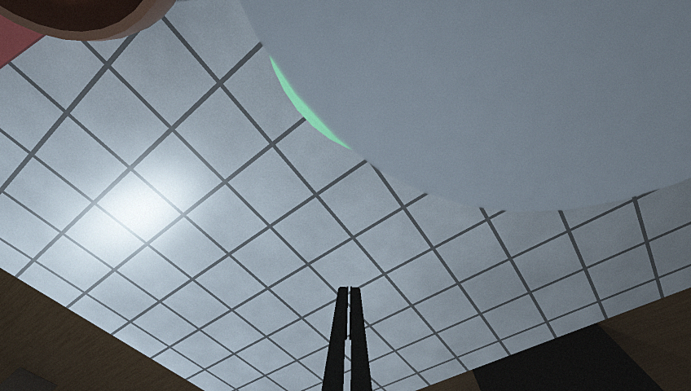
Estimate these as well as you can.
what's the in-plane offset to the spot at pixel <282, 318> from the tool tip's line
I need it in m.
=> To line the gripper up with the spot at pixel <282, 318>, it should move 0.06 metres left and 0.10 metres down.
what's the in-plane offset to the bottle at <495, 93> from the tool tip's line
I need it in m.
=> To line the gripper up with the bottle at <495, 93>, it should move 0.01 metres right and 0.09 metres up.
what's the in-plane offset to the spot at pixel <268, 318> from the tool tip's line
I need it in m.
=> To line the gripper up with the spot at pixel <268, 318>, it should move 0.07 metres left and 0.10 metres down.
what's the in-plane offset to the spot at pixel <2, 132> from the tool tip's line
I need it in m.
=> To line the gripper up with the spot at pixel <2, 132>, it should move 0.20 metres left and 0.06 metres up.
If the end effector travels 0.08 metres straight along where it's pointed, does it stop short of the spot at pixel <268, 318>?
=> no
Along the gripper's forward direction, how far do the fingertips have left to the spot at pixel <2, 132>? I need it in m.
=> Measured along the approach axis, the fingertips are short of the spot at pixel <2, 132> by 0.06 metres.
